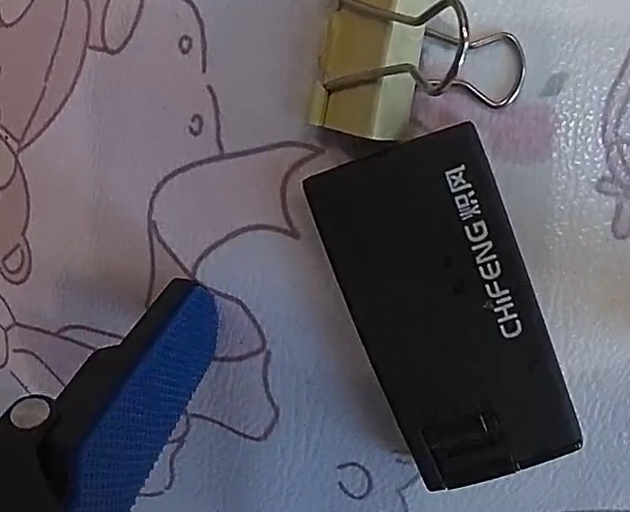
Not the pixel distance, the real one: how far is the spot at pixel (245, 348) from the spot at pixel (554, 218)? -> Estimated: 0.066 metres.
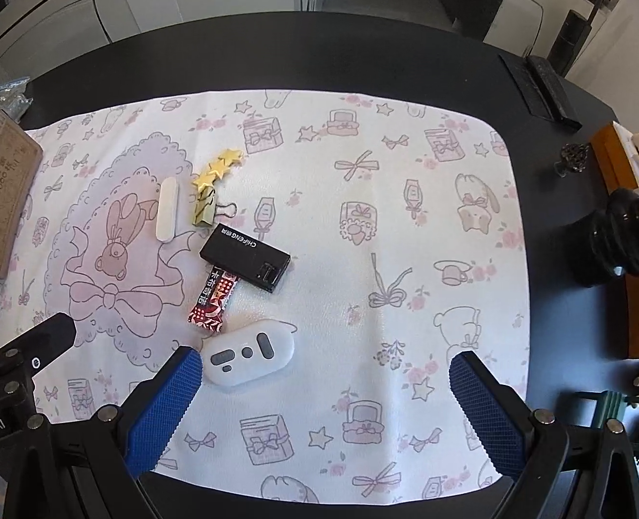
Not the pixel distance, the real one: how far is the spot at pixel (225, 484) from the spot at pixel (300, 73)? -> Estimated: 0.425 metres.
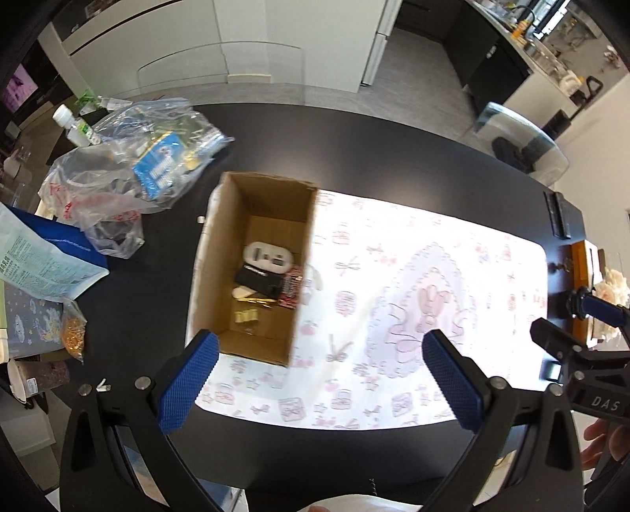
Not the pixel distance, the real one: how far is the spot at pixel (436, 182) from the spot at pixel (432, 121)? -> Estimated: 1.381 metres.
